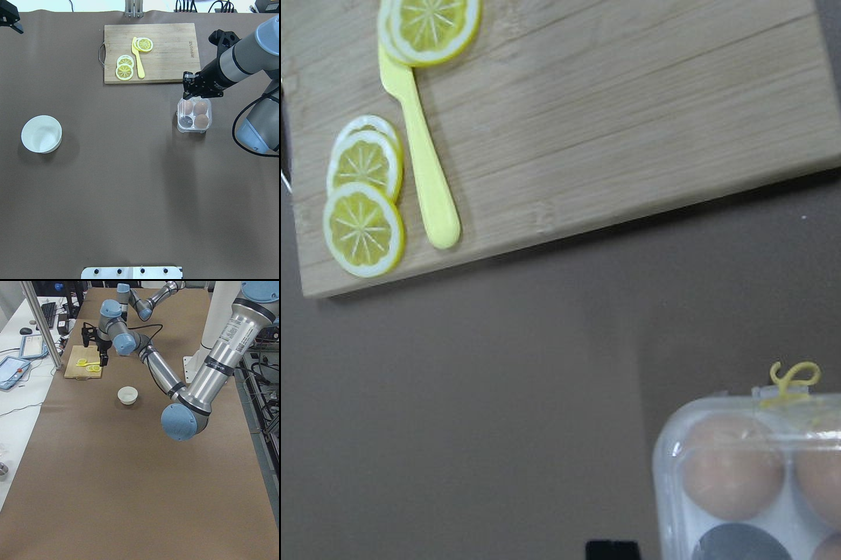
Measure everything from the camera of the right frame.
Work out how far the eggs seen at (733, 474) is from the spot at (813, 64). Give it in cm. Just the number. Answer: 17.4
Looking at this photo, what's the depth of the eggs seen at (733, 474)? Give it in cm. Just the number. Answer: 21.5
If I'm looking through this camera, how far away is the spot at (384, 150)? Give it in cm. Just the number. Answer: 32.1
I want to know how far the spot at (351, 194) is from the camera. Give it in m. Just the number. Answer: 0.323
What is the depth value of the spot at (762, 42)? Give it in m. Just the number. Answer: 0.237
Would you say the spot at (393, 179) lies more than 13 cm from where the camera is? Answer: Yes.
